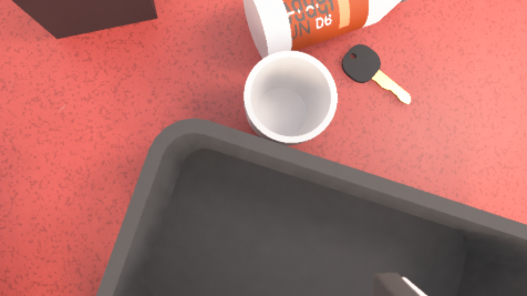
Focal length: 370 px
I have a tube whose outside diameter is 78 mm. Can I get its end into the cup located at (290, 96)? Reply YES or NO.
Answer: NO.
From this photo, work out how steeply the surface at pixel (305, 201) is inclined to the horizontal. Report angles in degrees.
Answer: 0
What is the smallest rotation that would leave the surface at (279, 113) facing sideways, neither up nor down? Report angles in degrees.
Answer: 90
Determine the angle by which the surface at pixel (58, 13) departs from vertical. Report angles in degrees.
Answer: 0
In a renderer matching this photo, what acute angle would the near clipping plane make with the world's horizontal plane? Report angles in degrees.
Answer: 8
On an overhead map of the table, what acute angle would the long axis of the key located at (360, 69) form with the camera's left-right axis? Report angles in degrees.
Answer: 40
